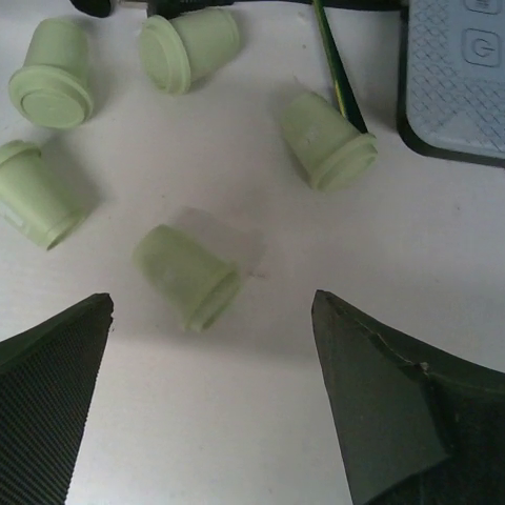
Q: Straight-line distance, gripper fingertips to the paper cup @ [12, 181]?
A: 90 mm
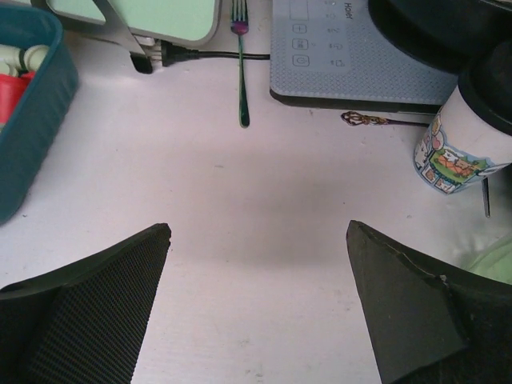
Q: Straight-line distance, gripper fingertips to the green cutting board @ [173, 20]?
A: 276 mm
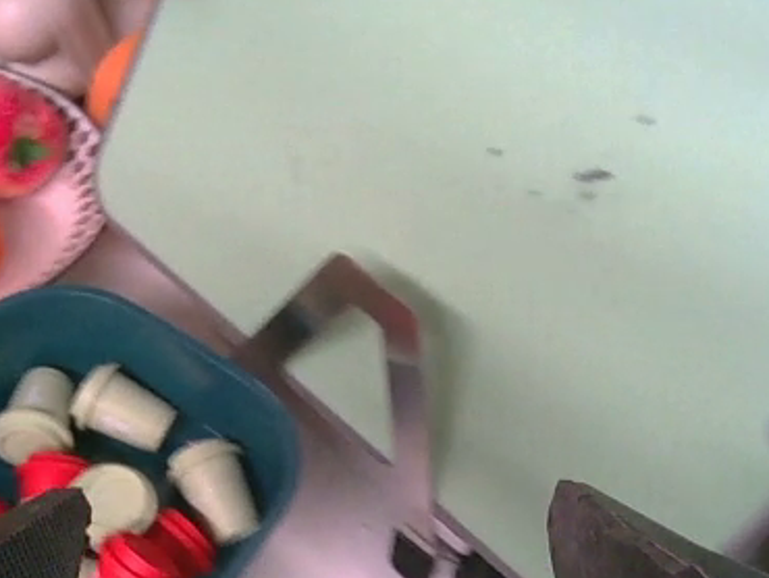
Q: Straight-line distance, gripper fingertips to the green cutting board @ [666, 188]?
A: 210 mm
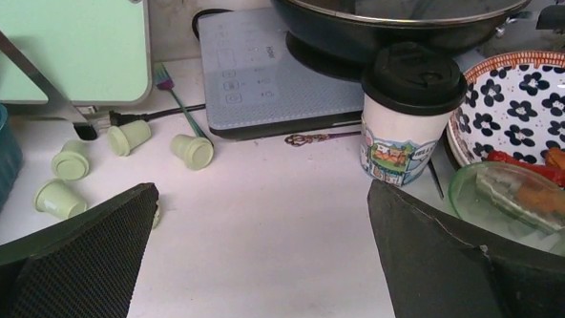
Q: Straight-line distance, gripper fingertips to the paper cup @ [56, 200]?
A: 281 mm
